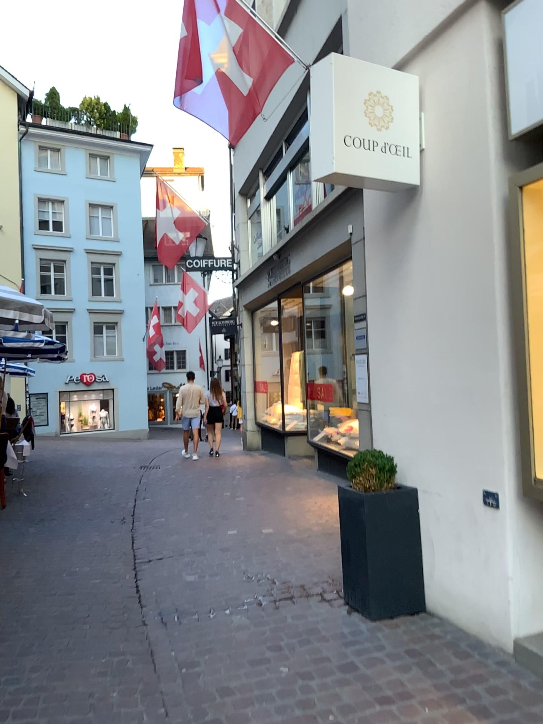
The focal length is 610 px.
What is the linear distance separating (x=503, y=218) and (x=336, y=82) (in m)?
1.11

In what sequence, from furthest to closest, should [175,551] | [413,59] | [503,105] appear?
1. [175,551]
2. [413,59]
3. [503,105]

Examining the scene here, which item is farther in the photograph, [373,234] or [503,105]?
[373,234]

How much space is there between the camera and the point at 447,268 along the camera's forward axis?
10.5 feet

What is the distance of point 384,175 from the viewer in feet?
10.6

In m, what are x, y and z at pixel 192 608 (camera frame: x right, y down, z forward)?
(-0.49, 1.59, 3.79)

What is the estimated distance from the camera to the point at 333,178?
3.18 m

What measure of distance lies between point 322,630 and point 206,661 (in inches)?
27.0

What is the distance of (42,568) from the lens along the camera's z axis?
4441 millimetres

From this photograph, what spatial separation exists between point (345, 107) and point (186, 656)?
291 centimetres

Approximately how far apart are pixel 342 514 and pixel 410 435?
61 centimetres

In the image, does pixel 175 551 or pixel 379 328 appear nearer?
pixel 379 328

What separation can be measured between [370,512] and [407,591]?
0.52 metres

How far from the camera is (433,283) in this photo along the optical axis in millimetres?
3316

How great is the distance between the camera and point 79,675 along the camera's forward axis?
9.43 ft

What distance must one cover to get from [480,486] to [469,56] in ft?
6.94

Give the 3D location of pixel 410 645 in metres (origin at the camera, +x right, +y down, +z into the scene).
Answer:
(0.71, 1.47, 3.07)

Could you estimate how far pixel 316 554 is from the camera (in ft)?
14.8

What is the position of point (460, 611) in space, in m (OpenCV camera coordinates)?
(1.00, 1.34, 3.16)

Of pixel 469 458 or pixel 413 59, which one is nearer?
pixel 469 458

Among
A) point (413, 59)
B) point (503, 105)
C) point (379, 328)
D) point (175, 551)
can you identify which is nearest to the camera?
point (503, 105)

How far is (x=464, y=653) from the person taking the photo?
293 centimetres

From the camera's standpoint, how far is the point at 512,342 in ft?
9.17
